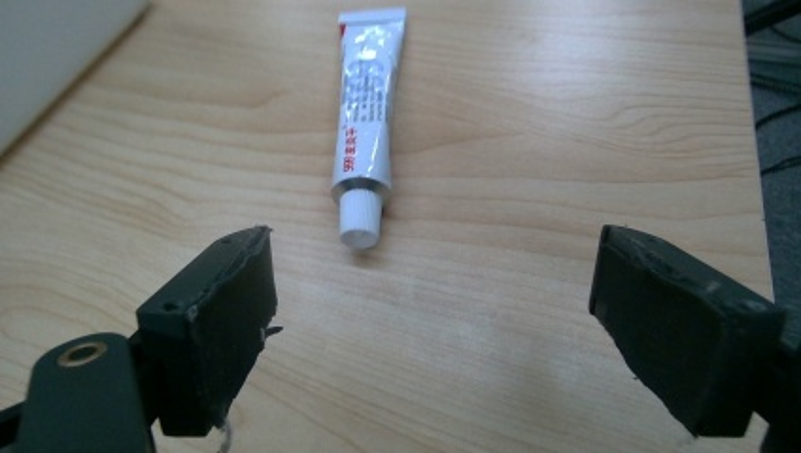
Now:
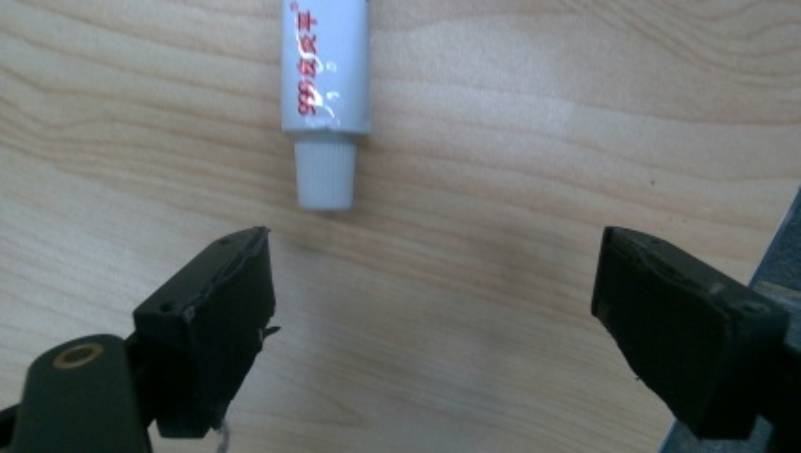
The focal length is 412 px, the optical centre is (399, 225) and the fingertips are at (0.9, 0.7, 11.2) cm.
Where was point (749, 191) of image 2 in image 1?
[717, 225]
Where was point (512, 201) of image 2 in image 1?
[510, 246]
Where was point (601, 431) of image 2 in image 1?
out of view
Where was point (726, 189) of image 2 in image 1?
[695, 225]
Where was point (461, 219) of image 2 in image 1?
[470, 262]
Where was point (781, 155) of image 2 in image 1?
[728, 198]
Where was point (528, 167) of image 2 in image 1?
[517, 222]
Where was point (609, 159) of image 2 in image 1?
[582, 212]
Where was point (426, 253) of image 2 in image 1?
[443, 291]
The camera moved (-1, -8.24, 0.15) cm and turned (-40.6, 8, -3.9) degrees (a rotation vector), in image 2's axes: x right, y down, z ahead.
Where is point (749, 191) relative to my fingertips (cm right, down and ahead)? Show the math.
In image 1: (717, 225)
Lens distortion: small
Corrected for the turn = (717, 225) rotated by (40.6, -8, 3.9) degrees = (712, -80)
Disparity in y = -80 - 191 = -271 px
Pixels from centre = -80 - 225 = -305 px
Depth = (focal length * move down - pixels from centre * move ahead) / disparity = (412 * (-8.24) - (-305) * 0.15) / (-271) = (-3394.88 - (-45.75)) / (-271) = -3349.13 / (-271) = 12.4 cm
Right of the camera = (x - centre x) * depth / focal length = (749 - 399) * 12.4 / 412 = 10.5 cm
Down from the camera = (y - centre y) * depth / focal length = (191 - 225) * 12.4 / 412 = -1.0 cm
Offset = (right, down, depth) - fingertips = (10.5, -1.0, 12.4) - (0.9, 0.7, 11.2) = (9.6, -1.7, 1.2) cm
Between the fingers? no
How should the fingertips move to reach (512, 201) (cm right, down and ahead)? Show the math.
In image 1: (510, 246)
Lens distortion: small
Corrected for the turn = (510, 246) rotated by (40.6, -8, 3.9) degrees = (477, -80)
Disparity in y = -80 - 201 = -281 px
Pixels from centre = -80 - 225 = -305 px
Depth = (focal length * move down - pixels from centre * move ahead) / disparity = (412 * (-8.24) - (-305) * 0.15) / (-281) = (-3394.88 - (-45.75)) / (-281) = -3349.13 / (-281) = 11.9 cm
Right of the camera = (x - centre x) * depth / focal length = (512 - 399) * 11.9 / 412 = 3.3 cm
Down from the camera = (y - centre y) * depth / focal length = (201 - 225) * 11.9 / 412 = -0.7 cm
Offset = (right, down, depth) - fingertips = (3.3, -0.7, 11.9) - (0.9, 0.7, 11.2) = (2.4, -1.4, 0.7) cm
Between the fingers? maybe
